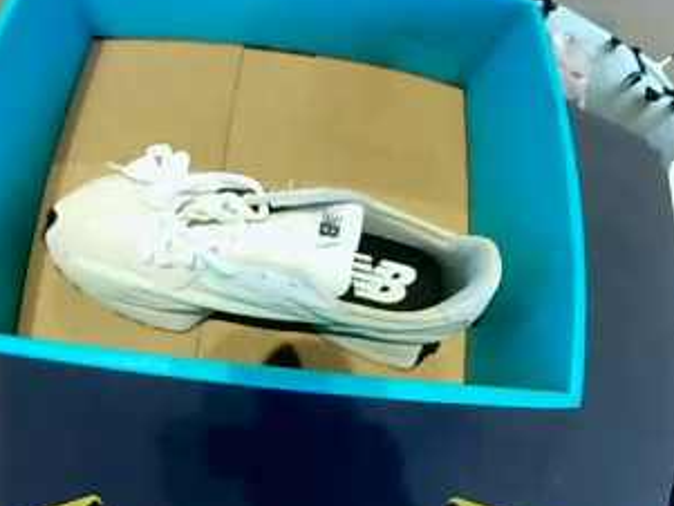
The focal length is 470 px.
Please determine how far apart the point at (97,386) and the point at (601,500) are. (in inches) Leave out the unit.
18.6

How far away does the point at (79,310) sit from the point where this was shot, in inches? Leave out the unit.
12.2

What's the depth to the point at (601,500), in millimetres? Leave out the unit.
369

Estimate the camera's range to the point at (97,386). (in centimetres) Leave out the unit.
30.3

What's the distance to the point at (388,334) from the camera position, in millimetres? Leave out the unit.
275

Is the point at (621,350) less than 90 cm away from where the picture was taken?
yes

